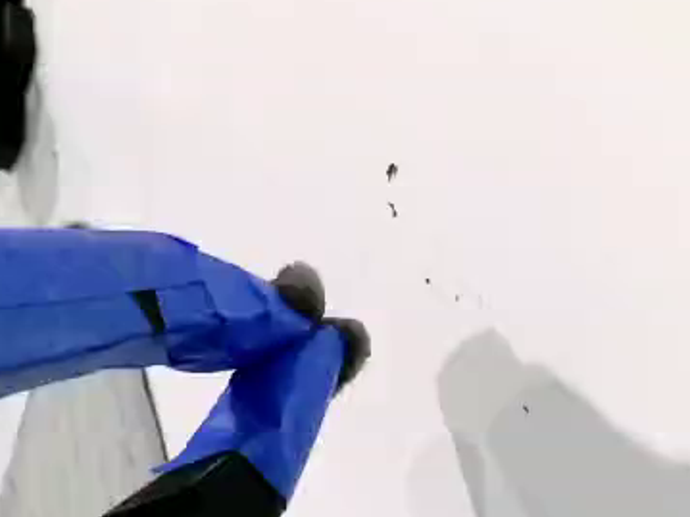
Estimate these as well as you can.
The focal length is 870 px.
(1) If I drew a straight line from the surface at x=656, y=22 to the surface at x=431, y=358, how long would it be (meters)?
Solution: 0.070 m.
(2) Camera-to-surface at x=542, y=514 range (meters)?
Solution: 0.130 m.
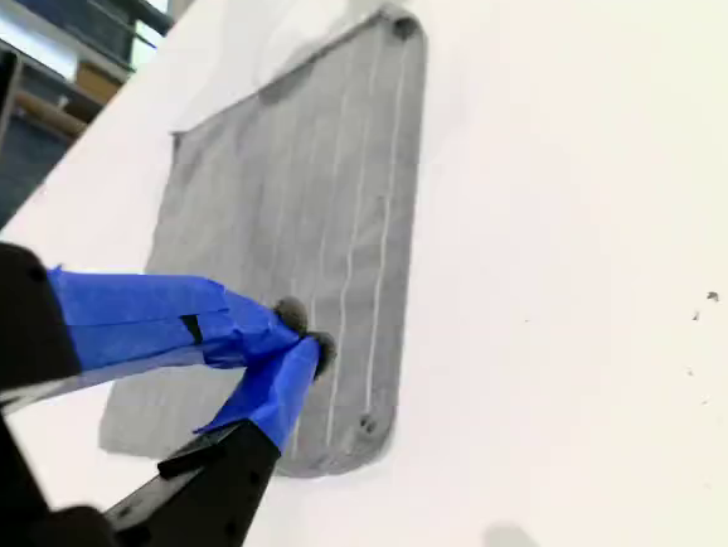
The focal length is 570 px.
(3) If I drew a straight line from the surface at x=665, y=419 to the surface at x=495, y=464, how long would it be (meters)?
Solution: 0.064 m.
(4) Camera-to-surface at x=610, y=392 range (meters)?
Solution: 0.205 m.
